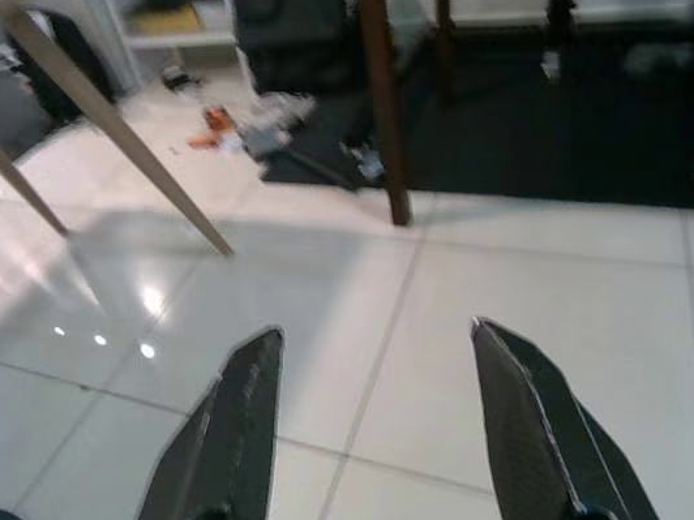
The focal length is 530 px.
camera-to-spot at (x=105, y=383) distance:
111 cm
the spot at (x=403, y=231) observed depth:
126 cm
larger camera distance the spot at (x=226, y=248) or the spot at (x=664, y=237):
the spot at (x=226, y=248)
the spot at (x=682, y=269) observed depth:
102 cm
